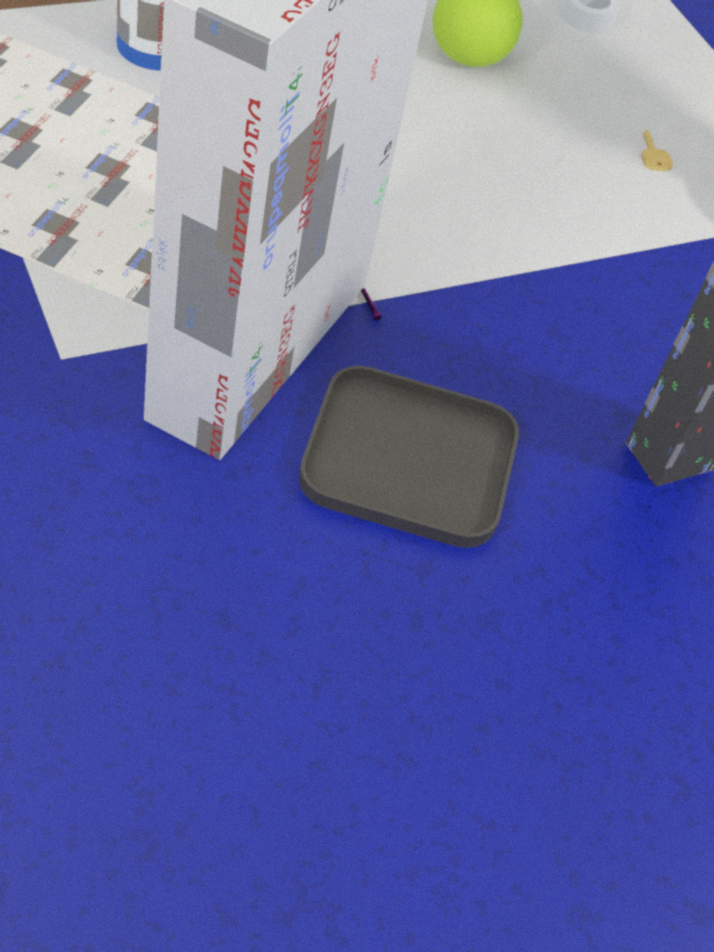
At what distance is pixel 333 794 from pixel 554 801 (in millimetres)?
122

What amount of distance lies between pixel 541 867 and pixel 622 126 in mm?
663

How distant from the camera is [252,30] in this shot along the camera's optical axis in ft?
2.030

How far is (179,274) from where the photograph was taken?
750mm

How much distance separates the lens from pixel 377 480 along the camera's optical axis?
2.808 ft

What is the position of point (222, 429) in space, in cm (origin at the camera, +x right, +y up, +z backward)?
(-8.2, 2.9, -82.6)

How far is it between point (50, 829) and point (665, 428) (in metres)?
0.447

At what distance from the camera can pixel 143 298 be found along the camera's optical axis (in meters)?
0.926

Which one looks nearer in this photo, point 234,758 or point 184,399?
point 234,758

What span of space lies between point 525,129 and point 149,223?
1.099 feet

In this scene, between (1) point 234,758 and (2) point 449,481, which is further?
(2) point 449,481

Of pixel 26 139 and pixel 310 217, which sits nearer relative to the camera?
pixel 310 217

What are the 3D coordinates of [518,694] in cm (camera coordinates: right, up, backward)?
(9.2, -12.6, -77.8)

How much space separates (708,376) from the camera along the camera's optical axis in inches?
32.00

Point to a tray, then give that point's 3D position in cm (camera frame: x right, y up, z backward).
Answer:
[410,456], at (3.4, 1.2, -87.2)

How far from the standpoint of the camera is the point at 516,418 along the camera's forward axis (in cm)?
91.1

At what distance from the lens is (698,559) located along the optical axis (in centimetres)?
86.0

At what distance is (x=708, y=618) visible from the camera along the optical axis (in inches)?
32.78
